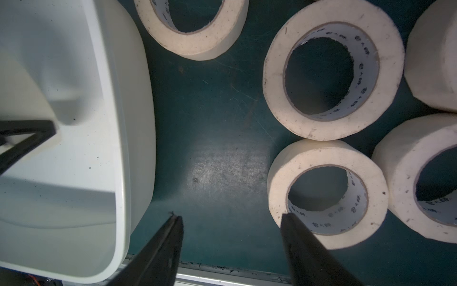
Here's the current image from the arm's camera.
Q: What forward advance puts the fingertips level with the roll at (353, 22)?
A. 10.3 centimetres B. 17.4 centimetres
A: A
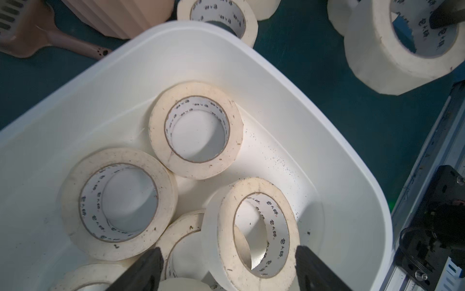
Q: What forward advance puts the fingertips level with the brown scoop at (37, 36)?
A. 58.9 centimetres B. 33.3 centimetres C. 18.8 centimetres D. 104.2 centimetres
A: C
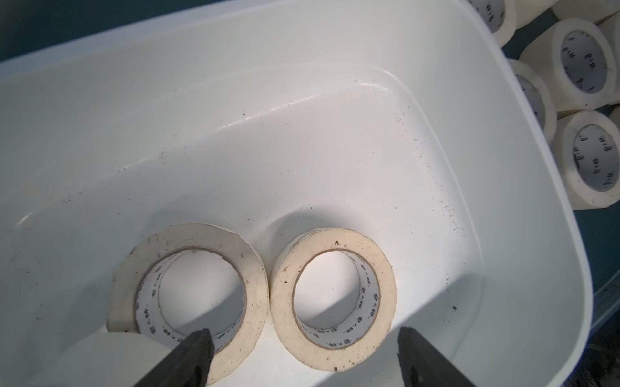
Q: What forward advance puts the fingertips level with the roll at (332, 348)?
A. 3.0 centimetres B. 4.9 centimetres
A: B
